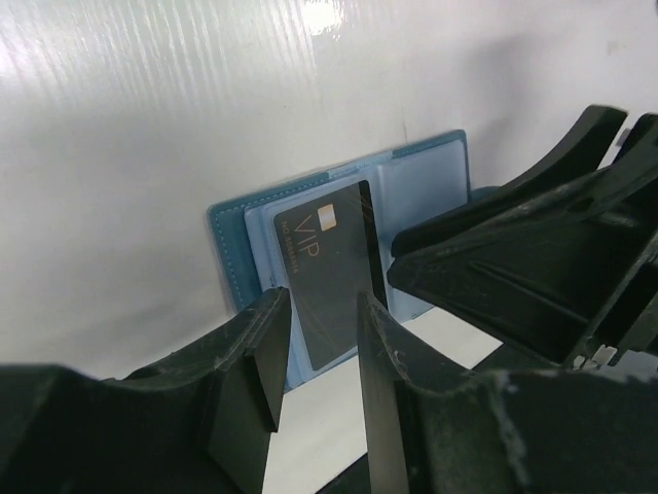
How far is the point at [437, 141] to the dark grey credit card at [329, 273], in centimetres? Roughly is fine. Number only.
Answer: 10
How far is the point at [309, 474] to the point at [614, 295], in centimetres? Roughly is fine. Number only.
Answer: 19
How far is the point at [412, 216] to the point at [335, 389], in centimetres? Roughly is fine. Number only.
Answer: 11
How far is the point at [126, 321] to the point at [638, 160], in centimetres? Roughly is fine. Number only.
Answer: 20
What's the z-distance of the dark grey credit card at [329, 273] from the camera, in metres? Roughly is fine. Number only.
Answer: 0.20
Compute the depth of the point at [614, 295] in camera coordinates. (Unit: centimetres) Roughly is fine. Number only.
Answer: 15
